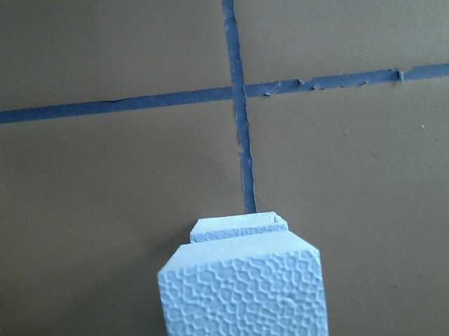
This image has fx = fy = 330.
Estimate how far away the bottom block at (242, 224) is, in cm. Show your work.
Real size ≈ 5.8 cm
Opposite edges: (191, 232), (283, 219)
Size in the image = √((283 - 191)² + (232 - 219)²) = 93 px
Distance from the camera = focal length · real size / size in the image = 330 · 5.8 / 93 = 20.6 cm
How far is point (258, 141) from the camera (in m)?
0.26
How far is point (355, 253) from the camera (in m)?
0.26
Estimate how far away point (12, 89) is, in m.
0.25
